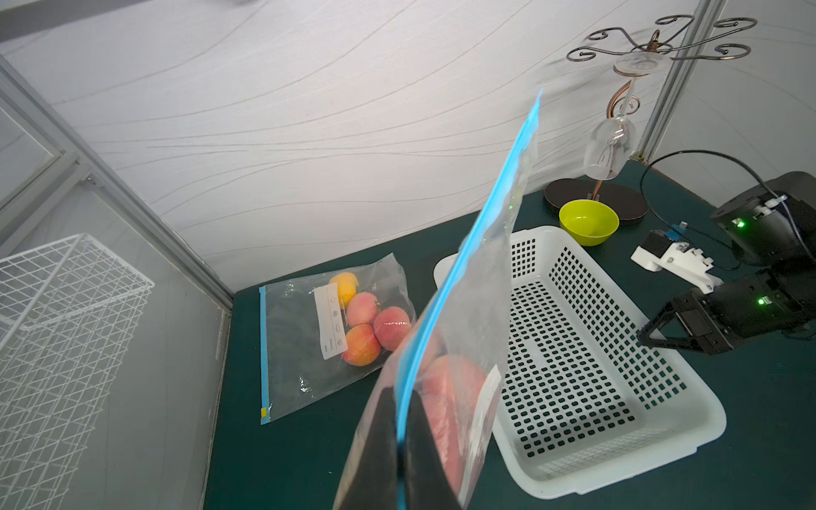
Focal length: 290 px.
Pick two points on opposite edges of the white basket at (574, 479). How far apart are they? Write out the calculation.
True size ≈ 27.5 cm
Edges: (496, 443), (642, 311)
Size in the image = √((642 − 496)² + (443 − 311)²) = 197 px
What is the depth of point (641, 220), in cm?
65.2
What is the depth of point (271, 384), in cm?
54.7
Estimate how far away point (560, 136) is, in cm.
71.8
